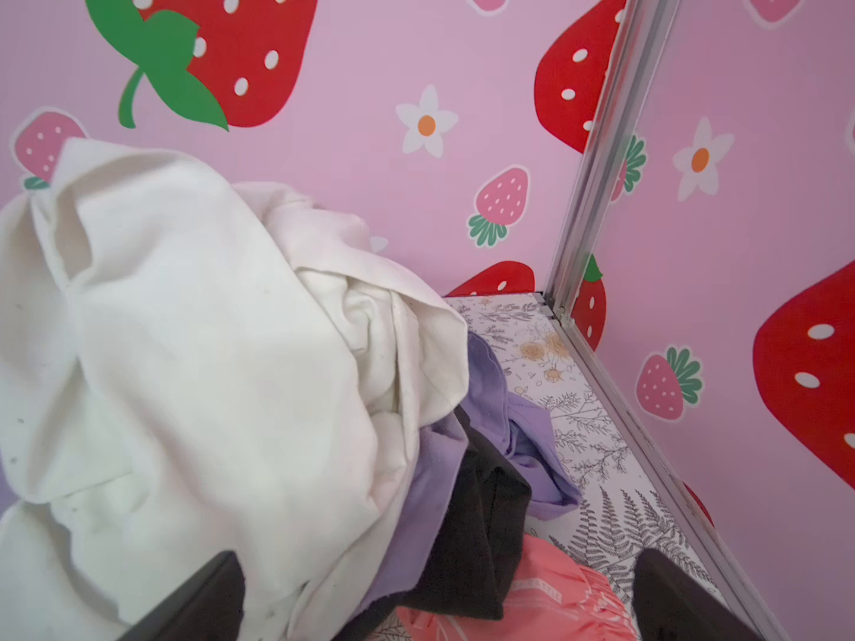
**Question:** If this photo were mirrored left to right, would the part of the large white cloth at column 205, row 369 end up on the right half?
**Answer:** yes

**Question:** Suppose the large white cloth at column 205, row 369 gets bumped rightward in the photo. Does that move it toward the centre?
**Answer:** yes

